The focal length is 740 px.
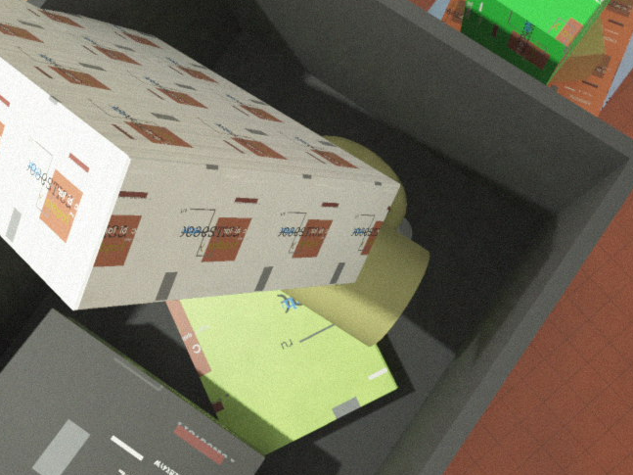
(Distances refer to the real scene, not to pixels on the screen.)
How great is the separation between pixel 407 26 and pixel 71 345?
28.9cm

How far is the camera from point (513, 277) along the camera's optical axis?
1.647 ft

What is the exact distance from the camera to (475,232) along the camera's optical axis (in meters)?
0.55

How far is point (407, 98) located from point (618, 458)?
0.30m

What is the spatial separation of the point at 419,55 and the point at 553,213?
0.17 meters

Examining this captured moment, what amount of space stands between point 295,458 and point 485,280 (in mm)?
192

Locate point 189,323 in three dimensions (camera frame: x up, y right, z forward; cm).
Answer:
(-6.3, -9.3, 54.5)

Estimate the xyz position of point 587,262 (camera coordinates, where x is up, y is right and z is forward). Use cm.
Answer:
(-1.9, 20.2, 54.3)

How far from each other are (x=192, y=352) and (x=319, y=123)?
0.652ft

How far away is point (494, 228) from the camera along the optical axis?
1.808ft

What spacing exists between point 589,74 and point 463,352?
21.8cm

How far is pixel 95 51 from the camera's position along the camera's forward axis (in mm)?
336

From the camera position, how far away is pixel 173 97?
12.40 inches

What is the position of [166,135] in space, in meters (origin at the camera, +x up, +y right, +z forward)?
(0.035, -0.052, 0.256)

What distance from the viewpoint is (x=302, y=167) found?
293 mm

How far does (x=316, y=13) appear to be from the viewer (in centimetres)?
43.5

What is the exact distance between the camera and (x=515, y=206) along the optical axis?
1.789 ft

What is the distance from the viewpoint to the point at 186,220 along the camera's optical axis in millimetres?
250
